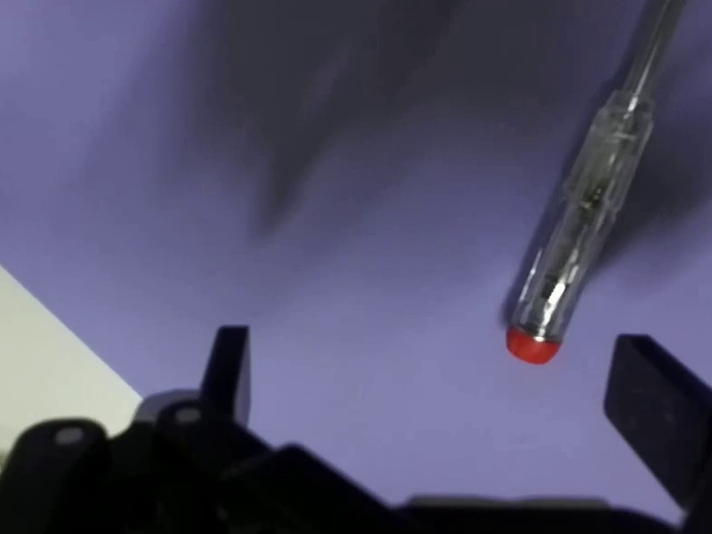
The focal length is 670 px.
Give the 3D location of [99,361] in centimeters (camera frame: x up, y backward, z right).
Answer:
(-3.3, -22.8, -8.9)

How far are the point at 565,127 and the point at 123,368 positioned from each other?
0.528ft

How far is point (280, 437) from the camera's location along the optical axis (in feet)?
0.768

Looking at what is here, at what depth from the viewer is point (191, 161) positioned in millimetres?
197

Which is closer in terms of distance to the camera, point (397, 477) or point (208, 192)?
point (208, 192)

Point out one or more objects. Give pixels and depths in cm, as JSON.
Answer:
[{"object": "pen", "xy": [582, 217], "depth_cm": 18.8}]

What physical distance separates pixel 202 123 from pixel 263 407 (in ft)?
0.324

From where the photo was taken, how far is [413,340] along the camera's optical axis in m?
0.215

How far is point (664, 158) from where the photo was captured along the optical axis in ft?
0.615

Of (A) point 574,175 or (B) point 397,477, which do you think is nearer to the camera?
(A) point 574,175

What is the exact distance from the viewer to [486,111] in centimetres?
18.6

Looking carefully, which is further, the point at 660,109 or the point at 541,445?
the point at 541,445

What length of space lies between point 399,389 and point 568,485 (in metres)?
0.067

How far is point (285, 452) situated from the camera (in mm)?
97

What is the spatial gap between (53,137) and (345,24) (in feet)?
0.308

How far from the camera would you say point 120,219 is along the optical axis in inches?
8.11

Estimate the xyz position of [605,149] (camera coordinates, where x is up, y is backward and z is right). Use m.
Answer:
(0.031, -0.184, 0.066)

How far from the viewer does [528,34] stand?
0.583 feet
